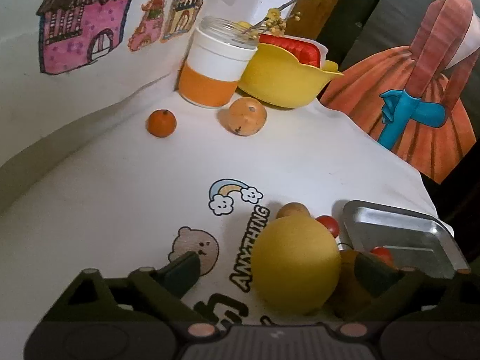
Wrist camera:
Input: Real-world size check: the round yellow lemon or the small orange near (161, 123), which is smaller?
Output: small orange
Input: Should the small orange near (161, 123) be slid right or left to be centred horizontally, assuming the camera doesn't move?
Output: right
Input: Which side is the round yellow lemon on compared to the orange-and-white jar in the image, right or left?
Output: right
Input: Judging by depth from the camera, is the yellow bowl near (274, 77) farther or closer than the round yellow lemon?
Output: farther
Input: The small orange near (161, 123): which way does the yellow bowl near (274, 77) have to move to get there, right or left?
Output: left
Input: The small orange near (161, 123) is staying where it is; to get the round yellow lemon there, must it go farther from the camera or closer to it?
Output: farther
